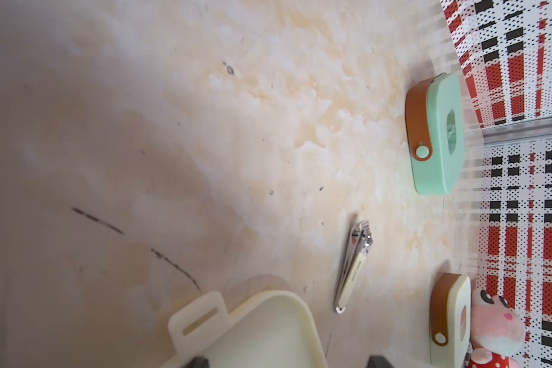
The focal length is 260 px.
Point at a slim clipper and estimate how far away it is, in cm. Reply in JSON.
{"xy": [351, 267], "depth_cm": 17.0}
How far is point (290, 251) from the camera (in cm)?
13.5
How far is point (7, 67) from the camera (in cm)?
6.1
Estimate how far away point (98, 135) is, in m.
0.075
